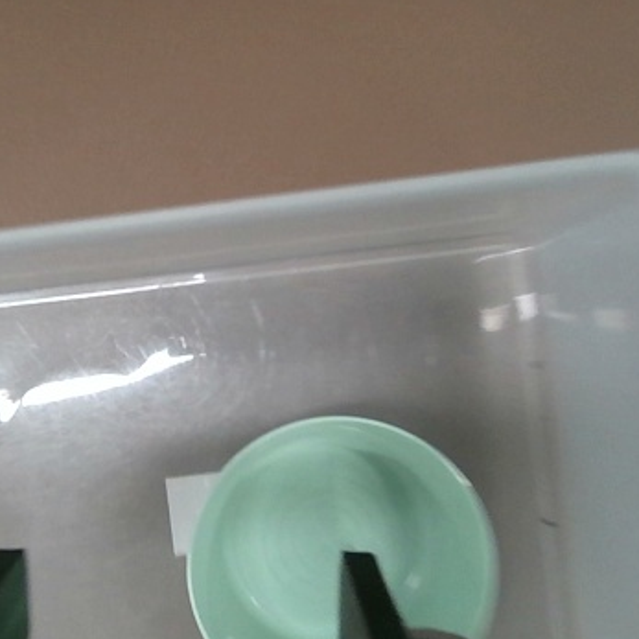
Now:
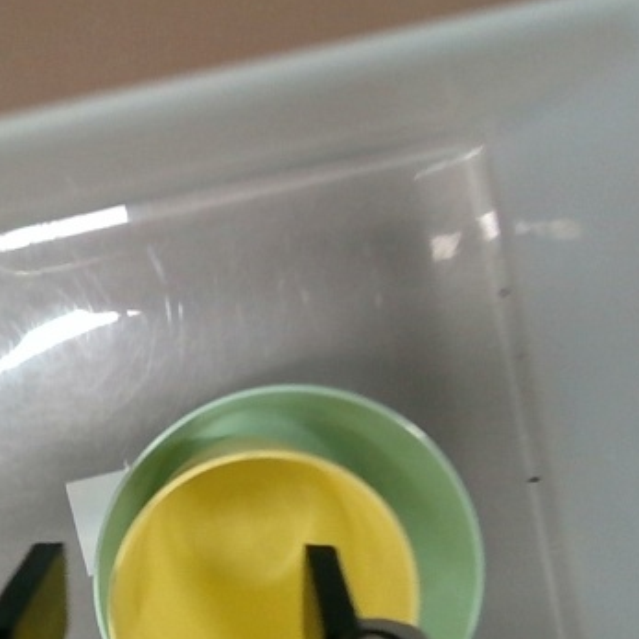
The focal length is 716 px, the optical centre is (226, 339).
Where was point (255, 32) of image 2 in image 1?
[353, 140]
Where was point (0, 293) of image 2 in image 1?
[134, 323]
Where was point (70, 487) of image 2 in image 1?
[169, 482]
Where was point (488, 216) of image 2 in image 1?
[528, 301]
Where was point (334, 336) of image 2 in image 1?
[392, 384]
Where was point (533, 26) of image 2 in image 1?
[559, 176]
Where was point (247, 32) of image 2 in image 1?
[347, 140]
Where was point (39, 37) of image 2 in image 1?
[186, 131]
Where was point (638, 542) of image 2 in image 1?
[626, 578]
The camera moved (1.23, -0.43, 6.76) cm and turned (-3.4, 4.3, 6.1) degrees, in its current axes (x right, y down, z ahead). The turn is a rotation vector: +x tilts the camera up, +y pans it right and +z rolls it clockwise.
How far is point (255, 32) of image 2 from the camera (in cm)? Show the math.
In image 1: (353, 140)
Lens distortion: small
Corrected for the turn = (353, 140) rotated by (3.4, -4.3, -6.1) degrees = (276, 86)
Parallax in y = 86 - 32 = 54 px
Pixels from centre = 86 - 339 = -253 px
Depth = (focal length · move down - pixels from centre · move ahead) / parallax = (716 · (-0.43) - (-253) · 6.76) / 54 = (-307.88 - (-1710.28)) / 54 = 1402.4 / 54 = 26.0 cm
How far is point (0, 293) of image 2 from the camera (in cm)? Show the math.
In image 1: (134, 323)
Lens distortion: small
Corrected for the turn = (134, 323) rotated by (3.4, -4.3, -6.1) degrees = (75, 293)
Parallax in x = 75 - 0 = 75 px
Pixels from centre = 75 - 226 = -151 px
Depth = (focal length · move right - pixels from centre · move ahead) / parallax = (716 · 1.23 - (-151) · 6.76) / 75 = (880.68 - (-1020.76)) / 75 = 1901.44 / 75 = 25.4 cm
